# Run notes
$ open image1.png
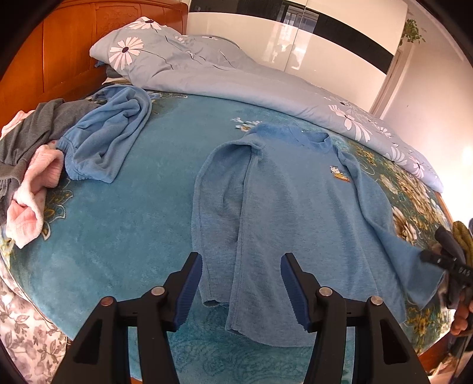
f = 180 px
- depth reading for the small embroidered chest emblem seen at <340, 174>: 36.1 cm
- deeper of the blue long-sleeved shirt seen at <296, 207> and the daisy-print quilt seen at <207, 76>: The daisy-print quilt
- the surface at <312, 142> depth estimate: 41.6 cm
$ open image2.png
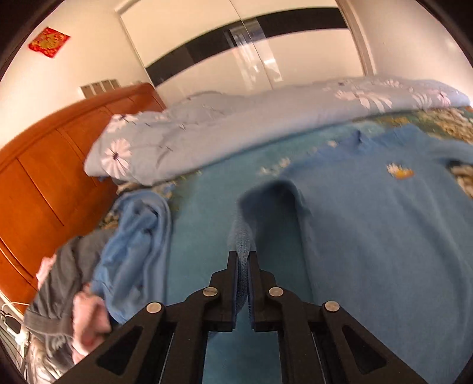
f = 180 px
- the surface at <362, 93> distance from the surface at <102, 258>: 92.3 cm
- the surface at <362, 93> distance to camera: 46.5 cm
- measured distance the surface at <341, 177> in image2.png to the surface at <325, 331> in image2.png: 28.8 cm
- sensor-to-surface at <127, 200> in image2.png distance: 48.9 cm
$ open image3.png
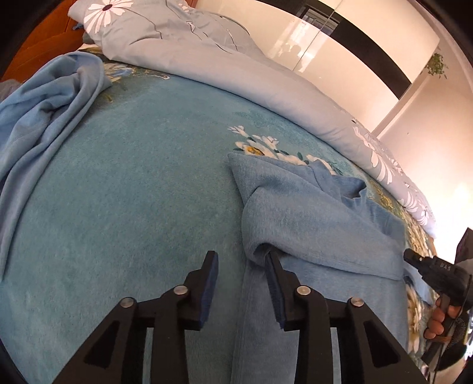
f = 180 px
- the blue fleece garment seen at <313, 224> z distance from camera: 17.3 cm
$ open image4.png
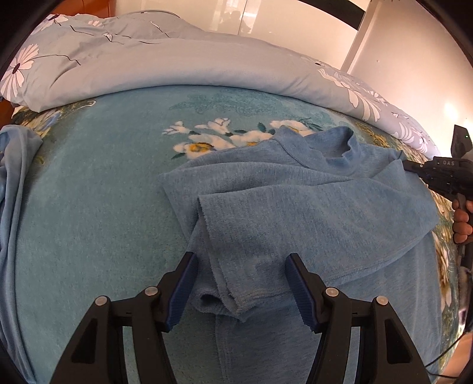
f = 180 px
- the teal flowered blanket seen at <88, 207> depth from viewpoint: 12.6 cm
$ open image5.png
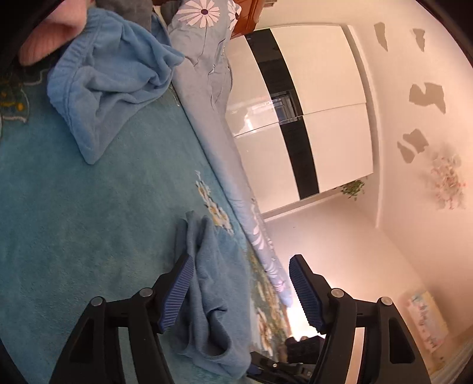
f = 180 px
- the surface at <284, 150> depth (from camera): 193.3 cm
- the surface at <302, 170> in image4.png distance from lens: 16.9 cm
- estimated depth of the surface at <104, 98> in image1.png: 41.1 cm
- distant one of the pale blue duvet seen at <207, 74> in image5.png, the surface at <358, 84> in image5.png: The surface at <358, 84> in image5.png
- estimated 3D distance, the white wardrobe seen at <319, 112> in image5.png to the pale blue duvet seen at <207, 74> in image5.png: 156.1 cm
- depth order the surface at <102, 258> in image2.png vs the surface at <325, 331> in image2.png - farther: The surface at <102, 258> in image2.png
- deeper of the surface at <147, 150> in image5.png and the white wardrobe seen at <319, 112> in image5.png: The white wardrobe seen at <319, 112> in image5.png
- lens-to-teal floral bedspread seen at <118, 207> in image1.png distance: 20.6 cm
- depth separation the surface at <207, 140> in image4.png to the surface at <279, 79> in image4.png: 8.4 cm
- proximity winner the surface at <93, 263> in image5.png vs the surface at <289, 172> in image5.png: The surface at <93, 263> in image5.png
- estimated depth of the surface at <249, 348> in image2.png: 14.8 cm
